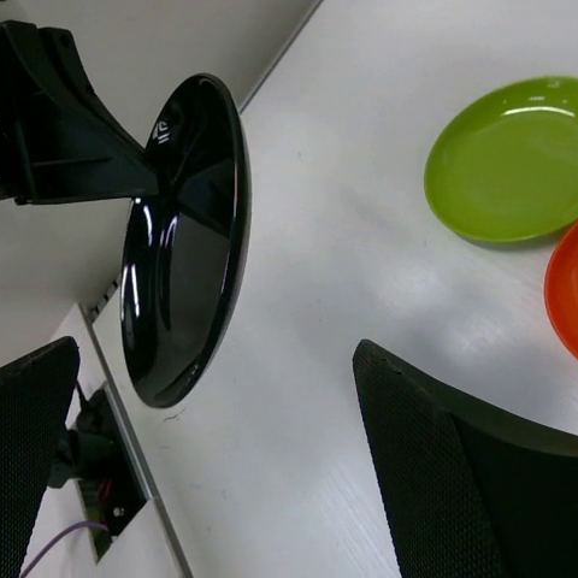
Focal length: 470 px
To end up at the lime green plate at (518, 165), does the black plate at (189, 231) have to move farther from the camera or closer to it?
farther
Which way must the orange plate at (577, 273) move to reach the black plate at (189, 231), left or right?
left
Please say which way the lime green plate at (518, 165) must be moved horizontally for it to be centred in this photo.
left
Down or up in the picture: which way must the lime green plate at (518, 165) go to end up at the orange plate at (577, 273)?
down
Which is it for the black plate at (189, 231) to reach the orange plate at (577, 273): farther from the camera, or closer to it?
farther
